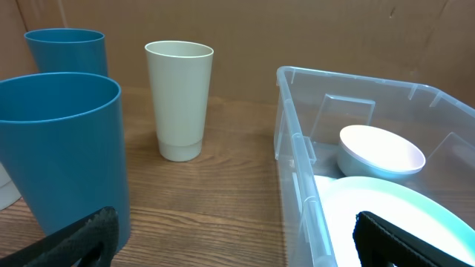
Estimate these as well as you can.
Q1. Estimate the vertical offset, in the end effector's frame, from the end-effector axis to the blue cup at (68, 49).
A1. 37 millimetres up

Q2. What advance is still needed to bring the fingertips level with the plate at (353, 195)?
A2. about 180 millimetres

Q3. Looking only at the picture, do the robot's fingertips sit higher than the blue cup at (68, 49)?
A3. no

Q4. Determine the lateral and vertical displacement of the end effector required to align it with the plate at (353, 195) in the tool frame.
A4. 154 millimetres to the right, 141 millimetres down

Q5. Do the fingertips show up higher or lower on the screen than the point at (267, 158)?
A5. lower

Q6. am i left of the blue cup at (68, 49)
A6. no

